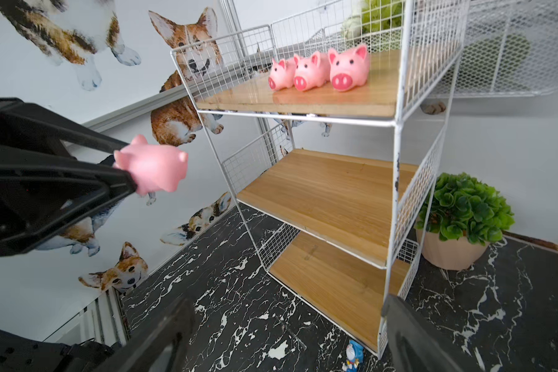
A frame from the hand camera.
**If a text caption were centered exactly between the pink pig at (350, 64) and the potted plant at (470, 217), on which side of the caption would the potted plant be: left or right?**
right

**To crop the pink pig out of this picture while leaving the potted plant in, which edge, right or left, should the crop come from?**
left

